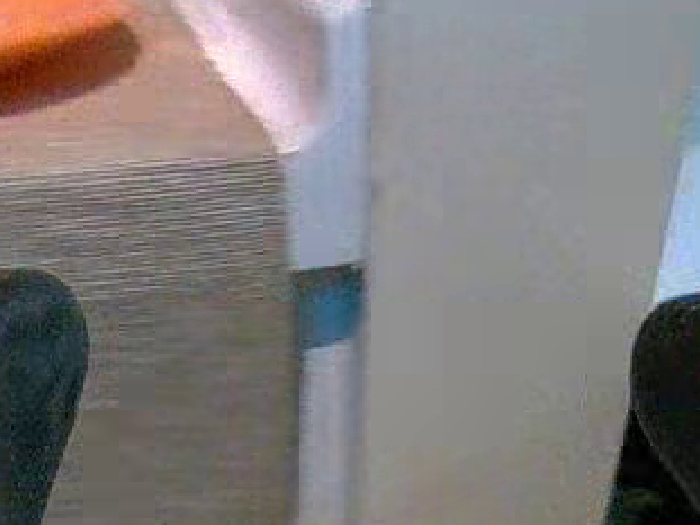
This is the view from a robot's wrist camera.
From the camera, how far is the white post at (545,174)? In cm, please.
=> 24.5 cm
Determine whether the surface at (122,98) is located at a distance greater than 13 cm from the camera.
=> yes
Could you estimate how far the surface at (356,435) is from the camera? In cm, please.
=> 27.6 cm
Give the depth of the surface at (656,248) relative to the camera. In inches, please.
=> 10.6 in
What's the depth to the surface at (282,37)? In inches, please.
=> 10.1 in
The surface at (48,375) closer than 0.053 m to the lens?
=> no
